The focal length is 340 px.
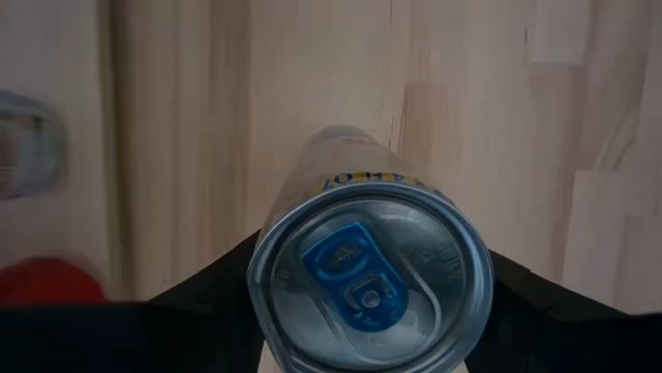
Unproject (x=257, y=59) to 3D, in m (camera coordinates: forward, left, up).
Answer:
(0.230, 0.052, 0.089)

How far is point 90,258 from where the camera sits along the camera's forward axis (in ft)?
0.637

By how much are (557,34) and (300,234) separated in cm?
27.5

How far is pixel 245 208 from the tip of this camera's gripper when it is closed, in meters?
0.152

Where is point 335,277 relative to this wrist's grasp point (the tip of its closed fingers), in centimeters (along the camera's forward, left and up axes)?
(-3.9, 1.0, 0.1)

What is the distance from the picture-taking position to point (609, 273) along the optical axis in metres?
0.274

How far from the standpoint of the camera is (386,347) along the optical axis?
0.073 meters

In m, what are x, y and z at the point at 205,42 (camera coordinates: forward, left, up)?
(0.226, 0.087, 0.099)

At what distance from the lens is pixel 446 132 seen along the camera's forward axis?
0.811 ft

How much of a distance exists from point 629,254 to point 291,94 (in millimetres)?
301

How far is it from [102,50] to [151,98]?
45mm

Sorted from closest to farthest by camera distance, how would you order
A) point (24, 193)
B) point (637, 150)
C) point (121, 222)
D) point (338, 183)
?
point (338, 183) → point (24, 193) → point (121, 222) → point (637, 150)

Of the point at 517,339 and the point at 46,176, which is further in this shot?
the point at 46,176

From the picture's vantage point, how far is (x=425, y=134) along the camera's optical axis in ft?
0.807

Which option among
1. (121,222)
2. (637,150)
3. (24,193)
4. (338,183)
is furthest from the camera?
(637,150)

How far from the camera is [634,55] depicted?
0.251 m

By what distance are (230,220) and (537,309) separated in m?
0.213

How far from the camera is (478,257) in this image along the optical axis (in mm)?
69

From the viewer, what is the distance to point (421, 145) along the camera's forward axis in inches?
9.72

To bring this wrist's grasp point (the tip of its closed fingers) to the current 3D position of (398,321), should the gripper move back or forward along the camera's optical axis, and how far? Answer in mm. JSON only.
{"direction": "back", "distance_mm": 38}

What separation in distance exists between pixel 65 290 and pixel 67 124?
9.0cm

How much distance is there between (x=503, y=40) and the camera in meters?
0.242

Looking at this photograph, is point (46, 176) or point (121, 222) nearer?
point (46, 176)

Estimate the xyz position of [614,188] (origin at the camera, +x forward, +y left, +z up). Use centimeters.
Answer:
(26.4, -22.5, 0.1)

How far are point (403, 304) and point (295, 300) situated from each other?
2.3 cm

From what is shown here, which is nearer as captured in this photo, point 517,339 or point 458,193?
point 517,339

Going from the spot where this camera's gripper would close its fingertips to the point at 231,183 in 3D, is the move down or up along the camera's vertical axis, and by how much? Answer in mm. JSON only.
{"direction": "up", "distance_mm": 23}
